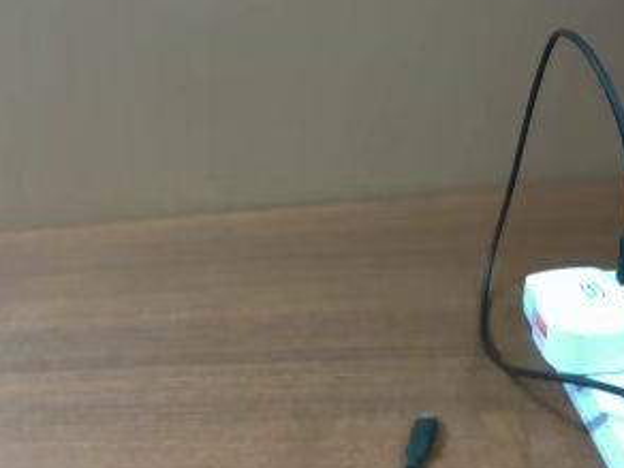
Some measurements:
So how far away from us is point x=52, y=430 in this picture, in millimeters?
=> 377
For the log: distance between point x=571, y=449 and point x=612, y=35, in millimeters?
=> 358
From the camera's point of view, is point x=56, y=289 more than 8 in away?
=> yes
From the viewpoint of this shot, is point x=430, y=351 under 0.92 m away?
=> yes
